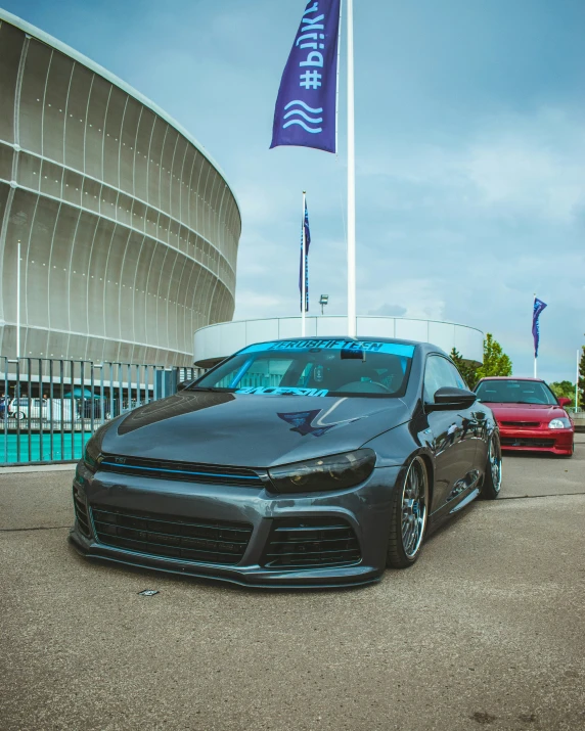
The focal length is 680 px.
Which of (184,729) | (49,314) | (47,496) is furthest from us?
(49,314)

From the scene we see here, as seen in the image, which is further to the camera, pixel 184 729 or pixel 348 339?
pixel 348 339

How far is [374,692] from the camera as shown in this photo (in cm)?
229

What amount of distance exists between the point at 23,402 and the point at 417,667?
8.73m

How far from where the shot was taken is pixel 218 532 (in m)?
3.16

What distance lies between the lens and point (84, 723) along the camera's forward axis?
6.69 feet

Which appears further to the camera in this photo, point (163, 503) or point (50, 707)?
point (163, 503)

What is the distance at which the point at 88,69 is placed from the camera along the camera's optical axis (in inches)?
1410

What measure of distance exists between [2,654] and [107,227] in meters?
38.9

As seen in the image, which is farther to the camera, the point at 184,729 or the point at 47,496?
the point at 47,496

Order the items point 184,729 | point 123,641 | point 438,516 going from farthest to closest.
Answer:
1. point 438,516
2. point 123,641
3. point 184,729

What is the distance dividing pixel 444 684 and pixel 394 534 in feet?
3.90

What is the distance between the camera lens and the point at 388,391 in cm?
426

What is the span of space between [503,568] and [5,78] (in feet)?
118

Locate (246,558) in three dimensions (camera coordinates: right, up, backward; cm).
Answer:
(-21, -90, -314)

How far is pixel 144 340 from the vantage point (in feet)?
141

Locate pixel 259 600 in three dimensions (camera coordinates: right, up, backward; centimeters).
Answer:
(-16, -110, -318)

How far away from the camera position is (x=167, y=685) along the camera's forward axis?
2303mm

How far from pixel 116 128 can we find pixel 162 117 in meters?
3.68

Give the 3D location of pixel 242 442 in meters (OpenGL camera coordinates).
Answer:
(-0.25, -0.38, -3.35)

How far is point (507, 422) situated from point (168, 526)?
877 centimetres

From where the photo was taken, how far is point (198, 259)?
48469 mm

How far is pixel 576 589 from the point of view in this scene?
3.50 metres
